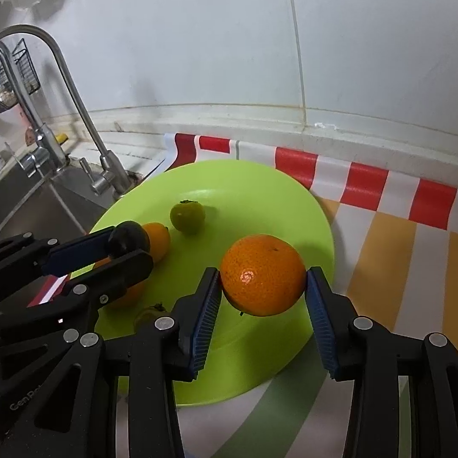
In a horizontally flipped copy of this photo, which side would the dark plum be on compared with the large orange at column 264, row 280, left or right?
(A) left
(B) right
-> (B) right
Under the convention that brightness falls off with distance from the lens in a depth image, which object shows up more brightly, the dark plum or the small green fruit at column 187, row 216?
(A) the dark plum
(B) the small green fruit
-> (A) the dark plum
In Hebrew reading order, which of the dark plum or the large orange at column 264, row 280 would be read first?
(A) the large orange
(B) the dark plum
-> (A) the large orange
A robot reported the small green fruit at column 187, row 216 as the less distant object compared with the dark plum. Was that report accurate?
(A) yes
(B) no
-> (B) no
